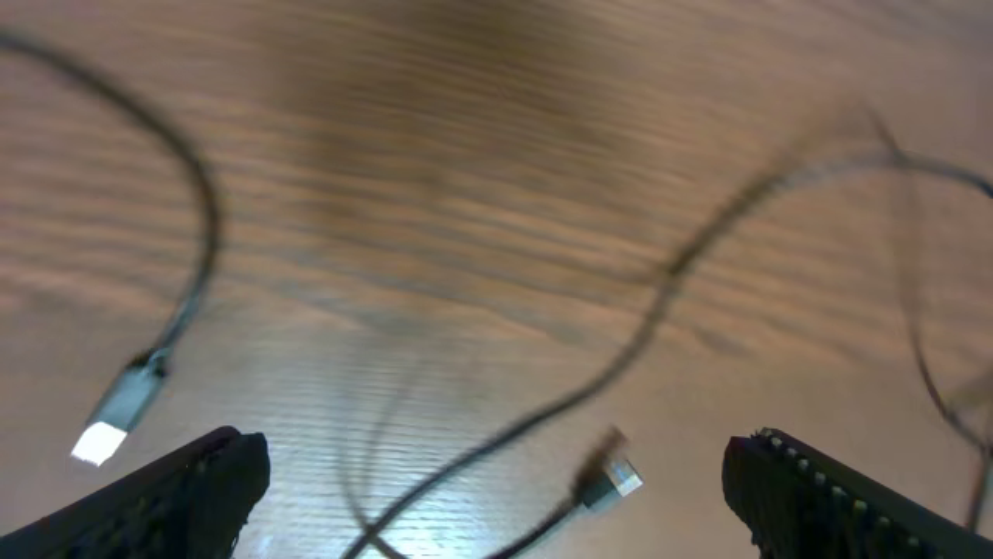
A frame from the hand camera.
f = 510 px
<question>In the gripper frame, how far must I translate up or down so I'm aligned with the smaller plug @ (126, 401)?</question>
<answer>Down by 6.3 centimeters.</answer>
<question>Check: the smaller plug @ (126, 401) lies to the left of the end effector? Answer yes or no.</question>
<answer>Yes.</answer>
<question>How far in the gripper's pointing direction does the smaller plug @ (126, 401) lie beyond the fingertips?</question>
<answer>About 9.1 centimeters.</answer>
